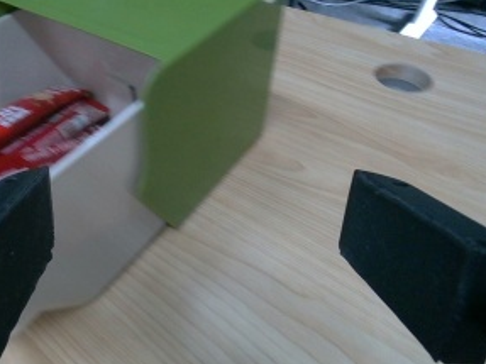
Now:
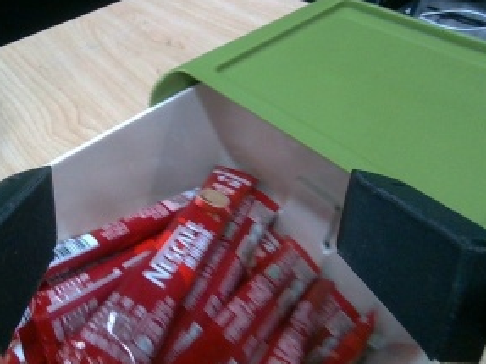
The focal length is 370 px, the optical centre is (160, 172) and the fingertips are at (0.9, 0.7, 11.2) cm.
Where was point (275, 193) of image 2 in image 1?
[101, 97]
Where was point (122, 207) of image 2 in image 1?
out of view
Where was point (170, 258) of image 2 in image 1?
out of view
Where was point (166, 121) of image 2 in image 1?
out of view
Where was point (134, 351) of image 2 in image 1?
out of view
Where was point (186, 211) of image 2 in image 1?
[11, 102]
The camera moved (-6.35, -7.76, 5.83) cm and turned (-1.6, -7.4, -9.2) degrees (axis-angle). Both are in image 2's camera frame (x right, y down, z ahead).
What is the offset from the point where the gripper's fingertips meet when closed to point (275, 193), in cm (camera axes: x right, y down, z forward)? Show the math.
Same point in image 1: (101, 97)
Lens distortion: small
Without the rotation = (101, 97) rotated by (1.6, 7.4, 9.2) degrees = (162, 82)
Shift in x = 162 - 275 = -113 px
Pixels from centre = 162 - 160 = 2 px
Depth = (focal length · move right - pixels from centre · move ahead) / shift = (370 · (-6.35) - 2 · 5.83) / (-113) = (-2349.5 - 11.66) / (-113) = -2361.16 / (-113) = 20.9 cm
Right of the camera = (x - centre x) · depth / focal length = (275 - 160) · 20.9 / 370 = 6.5 cm
Down from the camera = (y - centre y) · depth / focal length = (193 - 172) · 20.9 / 370 = 1.2 cm
From the fingertips = (right, down, depth) - fingertips = (6.5, 1.2, 20.9) - (0.9, 0.7, 11.2) = (5.6, 0.5, 9.7) cm
Would closing now pinch that exact spot? no
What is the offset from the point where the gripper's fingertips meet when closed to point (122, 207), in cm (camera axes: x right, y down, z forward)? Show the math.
Same point in image 1: out of view, so can't triangulate
Estimated depth ≈ 20.2 cm
Right of the camera = (x - centre x) · depth / focal length = (122 - 160) · 20.2 / 370 = -2.1 cm
Down from the camera = (y - centre y) · depth / focal length = (207 - 172) · 20.2 / 370 = 1.9 cm
From the fingertips = (right, down, depth) - fingertips = (-2.1, 1.9, 20.2) - (0.9, 0.7, 11.2) = (-3.0, 1.2, 9.0) cm
Would closing now pinch that exact spot? no
